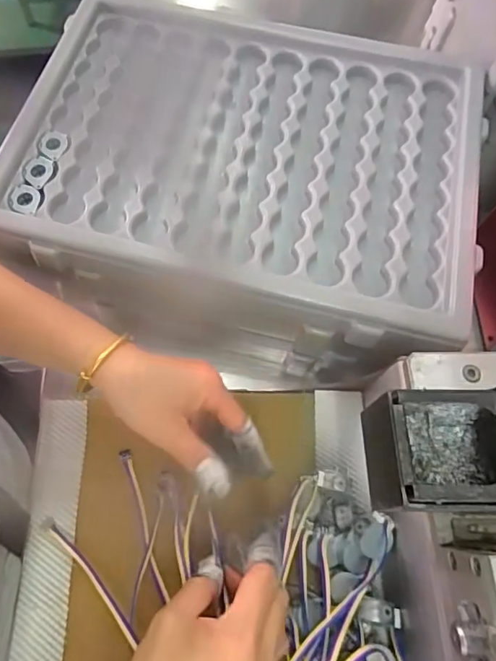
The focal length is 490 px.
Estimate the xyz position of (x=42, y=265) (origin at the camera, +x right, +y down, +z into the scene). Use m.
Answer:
(-0.172, -0.057, 0.386)

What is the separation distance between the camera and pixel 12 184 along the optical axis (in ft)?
1.256

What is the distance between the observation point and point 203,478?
1.033ft

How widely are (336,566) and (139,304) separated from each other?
10.26 inches

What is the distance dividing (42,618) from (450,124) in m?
0.523

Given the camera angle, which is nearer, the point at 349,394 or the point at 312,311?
the point at 312,311

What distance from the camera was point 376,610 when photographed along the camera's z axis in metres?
0.337

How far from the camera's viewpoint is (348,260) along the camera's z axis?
37.9 centimetres

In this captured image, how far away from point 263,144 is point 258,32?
4.70 inches

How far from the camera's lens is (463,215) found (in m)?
0.402

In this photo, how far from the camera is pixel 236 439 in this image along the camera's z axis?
0.342 metres

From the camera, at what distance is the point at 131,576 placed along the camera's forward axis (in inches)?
14.87

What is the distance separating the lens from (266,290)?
0.361m

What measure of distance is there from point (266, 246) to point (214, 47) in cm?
23.3

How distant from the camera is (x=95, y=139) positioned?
40.2 centimetres

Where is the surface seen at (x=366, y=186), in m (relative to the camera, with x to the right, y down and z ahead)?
(0.097, -0.125, 0.407)

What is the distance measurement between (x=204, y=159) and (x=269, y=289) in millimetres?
142

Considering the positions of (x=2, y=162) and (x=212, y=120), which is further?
(x=212, y=120)

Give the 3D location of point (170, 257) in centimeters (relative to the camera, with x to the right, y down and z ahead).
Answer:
(-6.1, -5.9, 36.3)

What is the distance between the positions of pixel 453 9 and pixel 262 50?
0.270 metres
